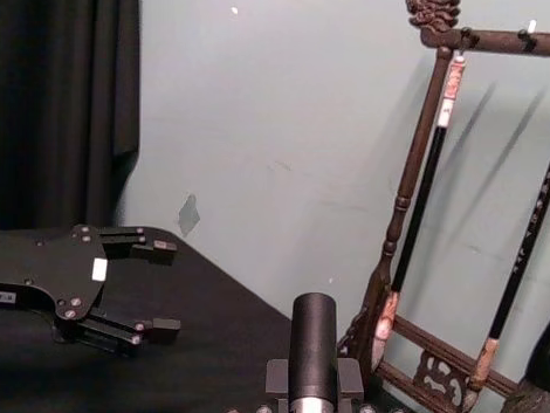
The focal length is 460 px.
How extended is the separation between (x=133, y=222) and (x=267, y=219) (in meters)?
0.43

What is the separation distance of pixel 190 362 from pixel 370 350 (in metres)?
0.18

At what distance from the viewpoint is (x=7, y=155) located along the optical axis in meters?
0.87

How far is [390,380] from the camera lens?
385mm

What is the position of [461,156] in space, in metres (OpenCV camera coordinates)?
(0.166, -0.045, 0.404)

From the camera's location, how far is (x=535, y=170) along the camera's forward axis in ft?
1.17

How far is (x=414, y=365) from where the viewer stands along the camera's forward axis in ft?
1.45

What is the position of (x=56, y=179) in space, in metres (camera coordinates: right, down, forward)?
(-0.425, -0.052, 0.914)

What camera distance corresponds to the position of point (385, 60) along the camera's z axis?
1.548ft

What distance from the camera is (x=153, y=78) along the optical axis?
2.878 ft

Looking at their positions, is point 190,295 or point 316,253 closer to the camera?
point 316,253

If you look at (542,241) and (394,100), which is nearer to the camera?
(542,241)

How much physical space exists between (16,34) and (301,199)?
0.62 m

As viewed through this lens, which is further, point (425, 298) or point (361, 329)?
point (425, 298)

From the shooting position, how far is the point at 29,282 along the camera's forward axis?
0.958ft

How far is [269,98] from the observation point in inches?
24.16

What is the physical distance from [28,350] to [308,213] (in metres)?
0.32

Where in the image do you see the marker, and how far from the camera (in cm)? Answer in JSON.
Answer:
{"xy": [314, 380], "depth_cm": 14.5}
